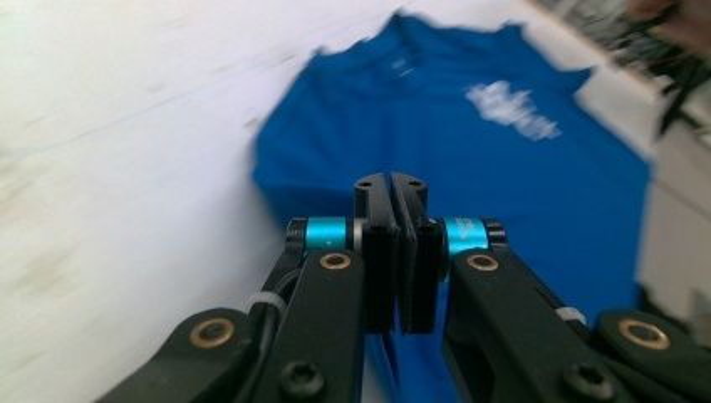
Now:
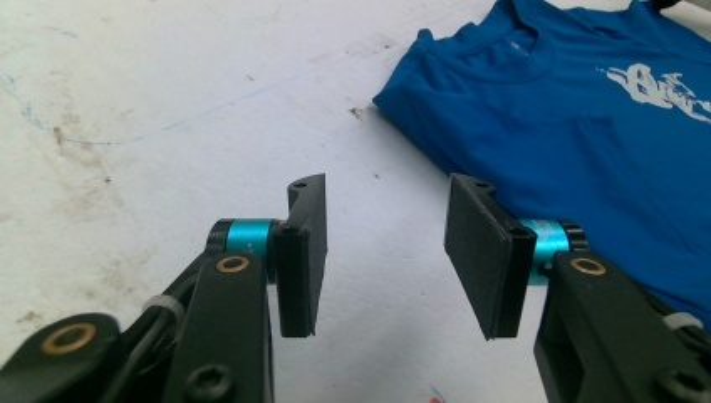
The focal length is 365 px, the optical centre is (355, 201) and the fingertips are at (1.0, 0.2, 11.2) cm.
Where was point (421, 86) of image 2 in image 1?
[313, 102]
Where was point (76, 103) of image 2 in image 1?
out of view
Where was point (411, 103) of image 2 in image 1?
[302, 118]
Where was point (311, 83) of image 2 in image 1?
[212, 94]
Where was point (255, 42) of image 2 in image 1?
[160, 50]
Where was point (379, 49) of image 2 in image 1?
[280, 61]
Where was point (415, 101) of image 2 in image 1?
[306, 116]
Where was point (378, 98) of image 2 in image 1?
[274, 112]
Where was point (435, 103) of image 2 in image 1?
[324, 118]
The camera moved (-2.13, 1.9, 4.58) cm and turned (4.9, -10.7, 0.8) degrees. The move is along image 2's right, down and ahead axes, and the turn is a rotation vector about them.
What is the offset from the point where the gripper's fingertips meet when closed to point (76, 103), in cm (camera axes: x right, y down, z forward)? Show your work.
In image 1: out of view, so can't triangulate
Depth ≈ 15.8 cm
Right of the camera = (x - centre x) * depth / focal length = (76 - 355) * 15.8 / 365 = -12.1 cm
Down from the camera = (y - centre y) * depth / focal length = (103 - 201) * 15.8 / 365 = -4.2 cm
From the fingertips = (right, down, depth) - fingertips = (-12.1, -4.2, 15.8) - (1.0, 0.2, 11.2) = (-13.1, -4.4, 4.6) cm
Would the fingertips close on that exact spot? no
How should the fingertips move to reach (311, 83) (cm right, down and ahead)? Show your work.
In image 1: (212, 94)
Lens distortion: small
Without the rotation = (212, 94) rotated by (-4.9, 10.7, -0.8) degrees = (287, 133)
Disparity in y = 133 - 83 = 50 px
Pixels from centre = 133 - 201 = -68 px
Depth = (focal length * move down - pixels from centre * move ahead) / disparity = (365 * 1.9 - (-68) * 4.58) / 50 = (693.5 - (-311.44)) / 50 = 1004.94 / 50 = 20.1 cm
Right of the camera = (x - centre x) * depth / focal length = (311 - 355) * 20.1 / 365 = -2.4 cm
Down from the camera = (y - centre y) * depth / focal length = (83 - 201) * 20.1 / 365 = -6.5 cm
From the fingertips = (right, down, depth) - fingertips = (-2.4, -6.5, 20.1) - (1.0, 0.2, 11.2) = (-3.4, -6.7, 8.9) cm
Would the fingertips close on that exact spot? no
